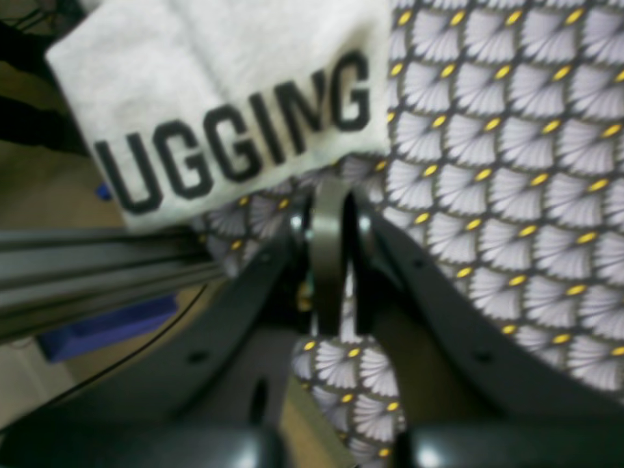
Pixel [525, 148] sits 0.17 m from the camera.
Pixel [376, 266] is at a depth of 0.08 m.
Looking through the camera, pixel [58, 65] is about 0.19 m away.
